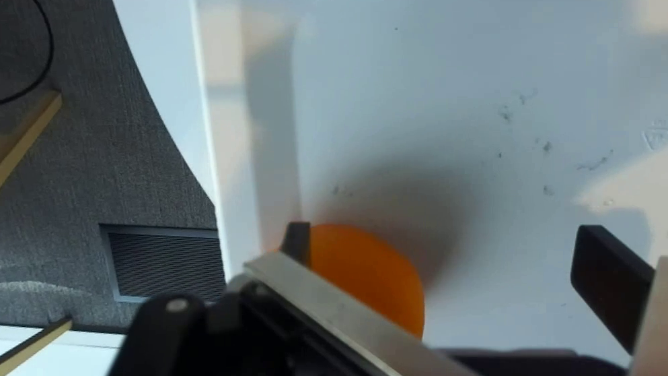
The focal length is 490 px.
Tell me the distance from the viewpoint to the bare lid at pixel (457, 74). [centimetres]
20.2cm.
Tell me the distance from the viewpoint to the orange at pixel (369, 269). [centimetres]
20.1cm.
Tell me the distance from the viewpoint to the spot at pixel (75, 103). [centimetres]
124.7cm.
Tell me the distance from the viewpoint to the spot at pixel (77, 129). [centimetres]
127.8cm.
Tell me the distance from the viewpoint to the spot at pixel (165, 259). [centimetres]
138.8cm.
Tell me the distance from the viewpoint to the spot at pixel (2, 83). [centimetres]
124.7cm.
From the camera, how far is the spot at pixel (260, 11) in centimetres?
20.1cm.
